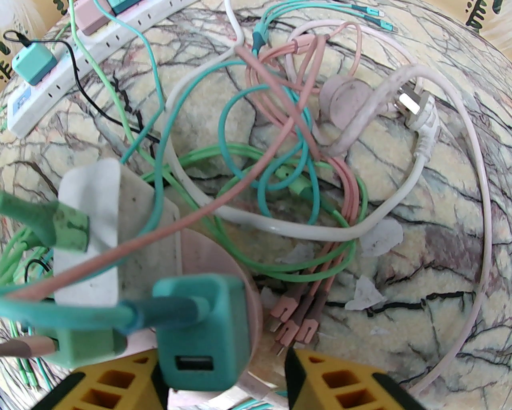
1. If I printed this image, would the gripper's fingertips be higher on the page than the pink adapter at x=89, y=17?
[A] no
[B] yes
A
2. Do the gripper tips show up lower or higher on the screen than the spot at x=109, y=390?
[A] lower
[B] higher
B
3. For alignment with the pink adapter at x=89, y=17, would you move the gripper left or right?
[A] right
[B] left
B
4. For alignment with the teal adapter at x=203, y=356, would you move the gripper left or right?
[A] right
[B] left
B
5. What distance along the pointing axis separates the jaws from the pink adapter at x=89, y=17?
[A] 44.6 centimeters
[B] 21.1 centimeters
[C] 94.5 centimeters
B
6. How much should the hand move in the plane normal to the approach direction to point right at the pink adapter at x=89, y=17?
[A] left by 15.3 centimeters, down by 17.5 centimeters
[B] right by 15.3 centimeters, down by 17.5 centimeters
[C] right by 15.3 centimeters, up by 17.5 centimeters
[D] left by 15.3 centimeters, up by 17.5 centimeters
D
